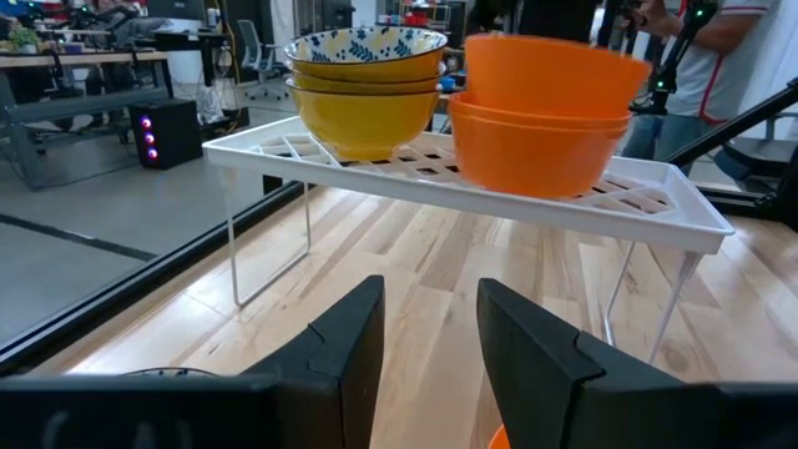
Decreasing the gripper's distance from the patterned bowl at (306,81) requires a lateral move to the left.
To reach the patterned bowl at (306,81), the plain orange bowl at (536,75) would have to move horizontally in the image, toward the left.
